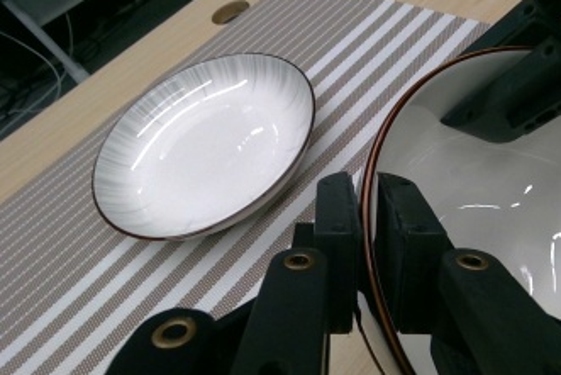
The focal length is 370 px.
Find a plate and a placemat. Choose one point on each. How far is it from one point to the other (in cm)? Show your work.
Plate: pixel (205, 143), depth ≈ 30.8 cm
Placemat: pixel (73, 280), depth ≈ 26.9 cm
Offset in the image plane ≈ 13.6 cm
Depth offset = 30.8 - 26.9 = 3.9 cm
Straight-line distance = √(offset in the image plane² + depth offset²) = √(13.6² + 3.9²) = 14.1 cm
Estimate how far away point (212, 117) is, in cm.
32.3
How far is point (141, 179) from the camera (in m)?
0.299
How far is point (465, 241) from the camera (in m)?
0.147
